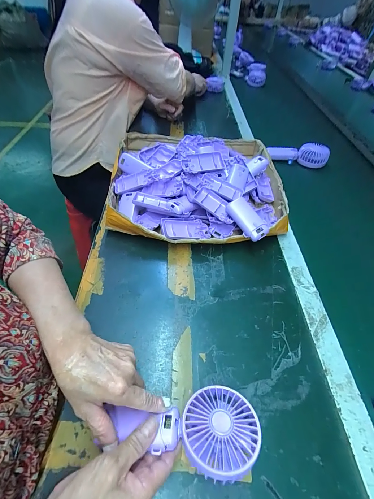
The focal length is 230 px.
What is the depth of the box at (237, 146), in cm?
56.8
